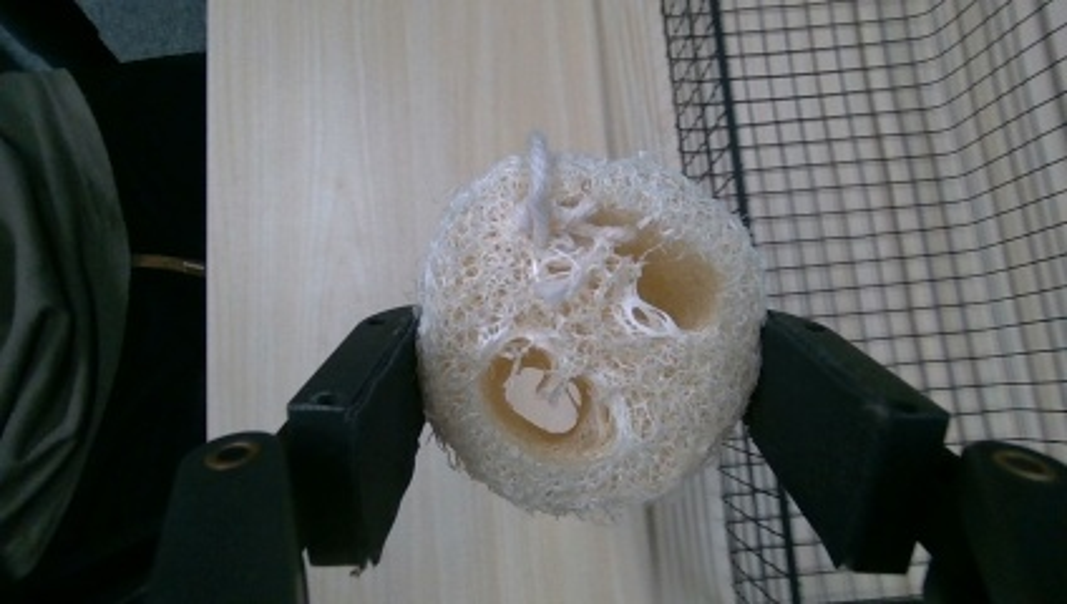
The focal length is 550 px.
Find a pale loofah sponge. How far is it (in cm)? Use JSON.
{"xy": [590, 288], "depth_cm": 8.4}
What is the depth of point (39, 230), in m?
0.321
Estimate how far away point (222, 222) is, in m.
0.278
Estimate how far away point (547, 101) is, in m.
0.288
